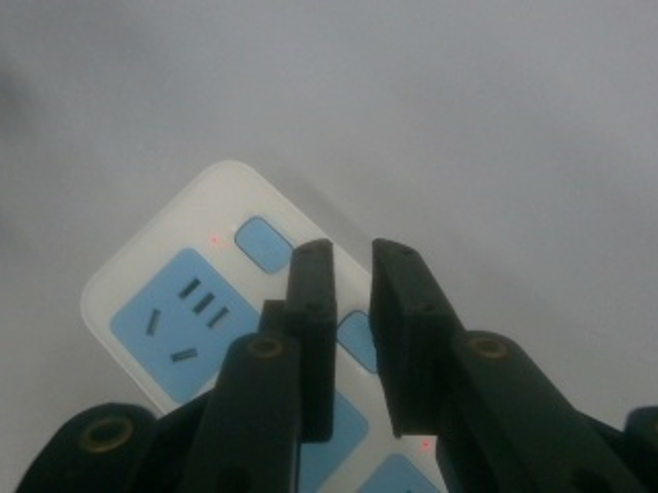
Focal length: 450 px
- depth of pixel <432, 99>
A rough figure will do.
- 0.18 m.
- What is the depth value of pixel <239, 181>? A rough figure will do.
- 0.14 m.
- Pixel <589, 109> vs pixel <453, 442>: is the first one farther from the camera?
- Yes.
